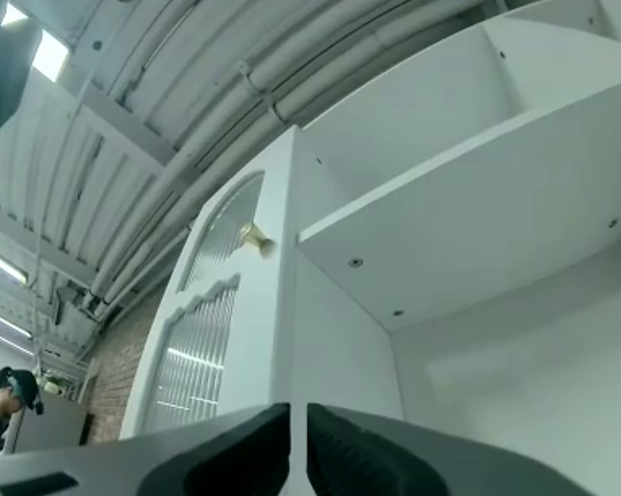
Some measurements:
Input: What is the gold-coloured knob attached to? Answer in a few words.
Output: The white cabinet door
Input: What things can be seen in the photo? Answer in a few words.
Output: White cabinet, knob, pipes, lights, brick wall, person, gripper
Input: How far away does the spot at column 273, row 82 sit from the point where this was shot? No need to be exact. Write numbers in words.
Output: Eighty-nine centimetres.
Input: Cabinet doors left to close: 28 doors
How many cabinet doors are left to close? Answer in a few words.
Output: 28 doors
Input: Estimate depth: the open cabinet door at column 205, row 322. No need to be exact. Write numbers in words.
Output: Twenty-five centimetres.
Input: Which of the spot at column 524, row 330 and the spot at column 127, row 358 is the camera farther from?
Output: The spot at column 127, row 358.
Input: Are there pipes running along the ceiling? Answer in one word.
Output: Yes
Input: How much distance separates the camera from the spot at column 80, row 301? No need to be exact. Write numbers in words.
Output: Two hundred twenty-two centimetres.
